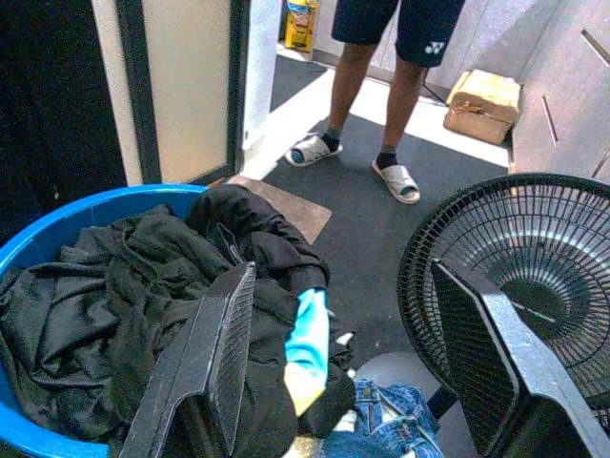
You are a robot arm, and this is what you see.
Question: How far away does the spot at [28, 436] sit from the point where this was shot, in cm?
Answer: 24.6

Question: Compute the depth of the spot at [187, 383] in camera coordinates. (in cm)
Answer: 6.9

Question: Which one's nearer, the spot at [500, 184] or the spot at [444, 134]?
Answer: spot at [500, 184]

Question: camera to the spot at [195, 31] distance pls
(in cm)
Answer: 87.2

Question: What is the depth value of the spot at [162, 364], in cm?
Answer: 7.4

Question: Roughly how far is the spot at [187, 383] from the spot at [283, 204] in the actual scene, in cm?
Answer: 111.3

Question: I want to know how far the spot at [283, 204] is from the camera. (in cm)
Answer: 117.8

